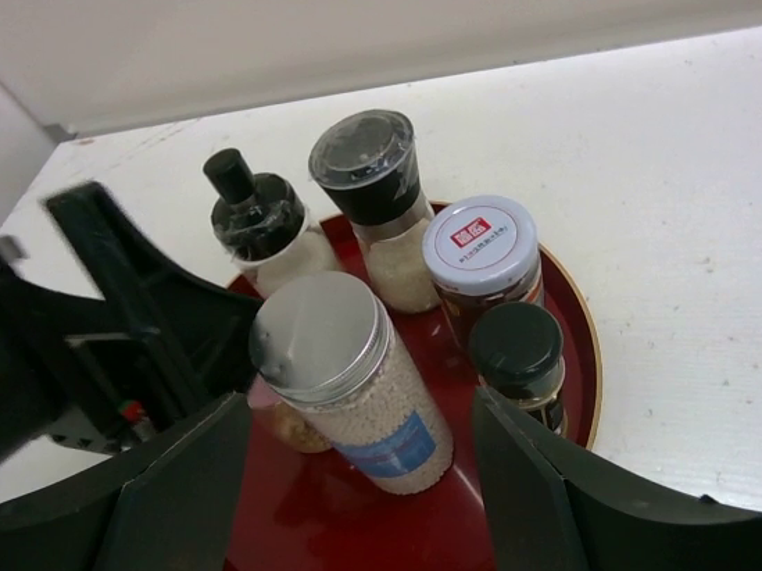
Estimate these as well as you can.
Input: Operator check: the red tray at <333, 555> left or right of TCP?
Output: Left!
